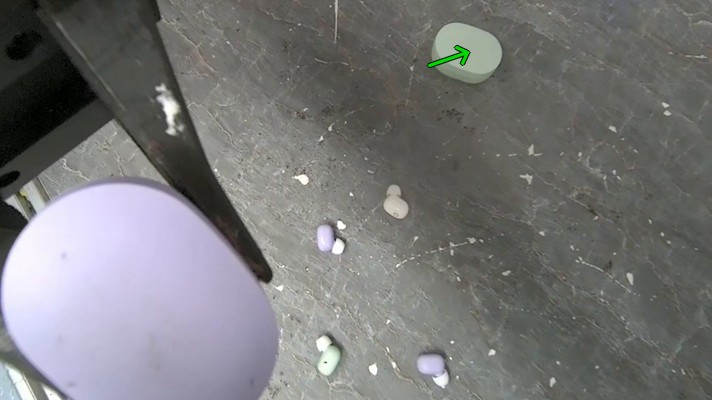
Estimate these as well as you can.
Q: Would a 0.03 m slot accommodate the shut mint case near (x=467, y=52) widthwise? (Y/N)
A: N.
